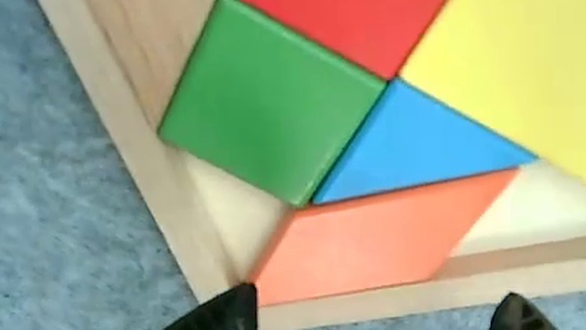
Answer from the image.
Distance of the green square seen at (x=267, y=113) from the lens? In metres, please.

0.122 metres

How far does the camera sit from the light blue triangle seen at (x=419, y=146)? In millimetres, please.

122 millimetres

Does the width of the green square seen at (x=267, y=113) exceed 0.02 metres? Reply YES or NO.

YES

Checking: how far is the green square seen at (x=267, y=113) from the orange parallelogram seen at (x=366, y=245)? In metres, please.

0.040 metres

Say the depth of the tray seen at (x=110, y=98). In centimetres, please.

12.6 centimetres

